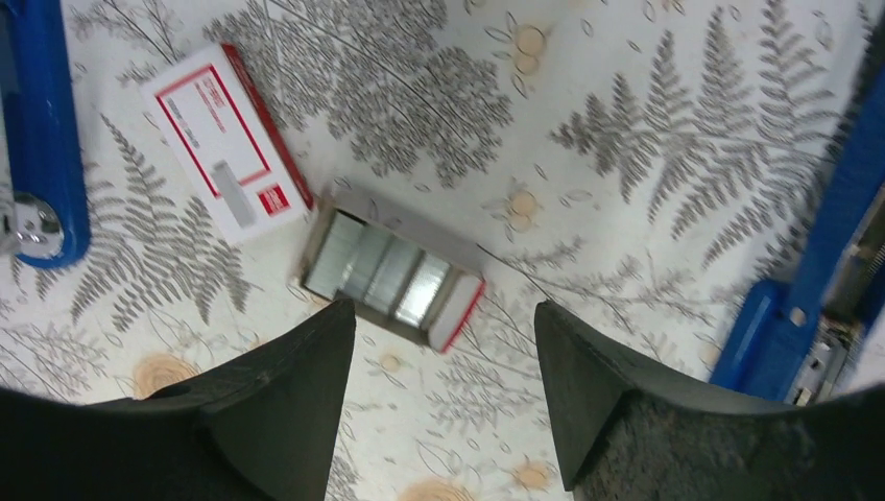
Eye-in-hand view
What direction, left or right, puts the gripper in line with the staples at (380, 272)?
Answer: Left
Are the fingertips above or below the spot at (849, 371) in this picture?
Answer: Above
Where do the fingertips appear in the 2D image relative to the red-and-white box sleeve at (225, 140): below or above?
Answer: Below
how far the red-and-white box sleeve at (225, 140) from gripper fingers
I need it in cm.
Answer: 10.6 cm
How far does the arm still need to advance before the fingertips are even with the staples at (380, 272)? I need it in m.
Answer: 0.033 m
